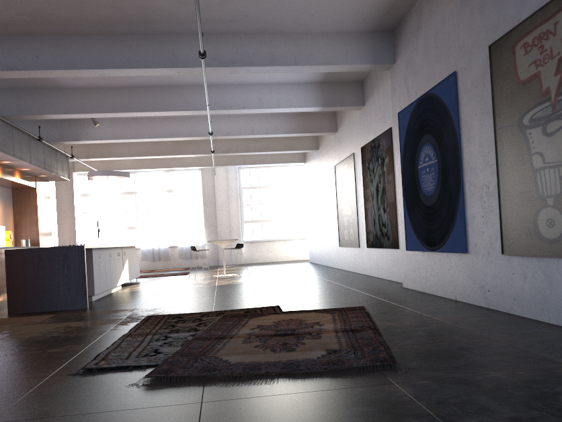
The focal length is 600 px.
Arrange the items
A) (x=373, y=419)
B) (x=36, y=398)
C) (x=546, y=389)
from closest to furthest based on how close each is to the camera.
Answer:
1. (x=373, y=419)
2. (x=546, y=389)
3. (x=36, y=398)

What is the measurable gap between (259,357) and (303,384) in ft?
2.63

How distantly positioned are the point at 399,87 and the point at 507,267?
160 inches

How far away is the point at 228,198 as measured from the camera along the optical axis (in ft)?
75.5

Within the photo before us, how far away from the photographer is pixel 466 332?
488 centimetres

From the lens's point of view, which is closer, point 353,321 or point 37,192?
point 353,321

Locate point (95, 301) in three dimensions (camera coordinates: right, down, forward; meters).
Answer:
(-3.17, 1.55, 10.34)

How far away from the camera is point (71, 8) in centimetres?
781

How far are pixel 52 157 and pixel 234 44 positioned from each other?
7134 millimetres

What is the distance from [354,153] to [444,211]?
5.94m

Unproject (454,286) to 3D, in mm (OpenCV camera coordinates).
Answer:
(2133, 927, 7221)

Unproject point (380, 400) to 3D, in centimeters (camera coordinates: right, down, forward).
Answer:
(52, 99, 306)

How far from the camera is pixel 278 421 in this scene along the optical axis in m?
2.83

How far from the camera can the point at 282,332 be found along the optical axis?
5.32 m

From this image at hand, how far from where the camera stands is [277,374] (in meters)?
3.76

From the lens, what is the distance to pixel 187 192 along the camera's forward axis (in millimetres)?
23013

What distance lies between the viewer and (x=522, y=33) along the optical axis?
533cm

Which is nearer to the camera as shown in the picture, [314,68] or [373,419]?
[373,419]

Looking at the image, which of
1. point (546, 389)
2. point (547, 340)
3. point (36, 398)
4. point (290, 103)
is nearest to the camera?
point (546, 389)

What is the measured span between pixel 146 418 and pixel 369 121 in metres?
9.50

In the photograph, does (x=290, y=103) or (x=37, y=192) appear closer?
(x=290, y=103)

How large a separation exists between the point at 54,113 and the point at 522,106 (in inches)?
353

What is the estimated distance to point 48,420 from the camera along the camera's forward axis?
315 centimetres
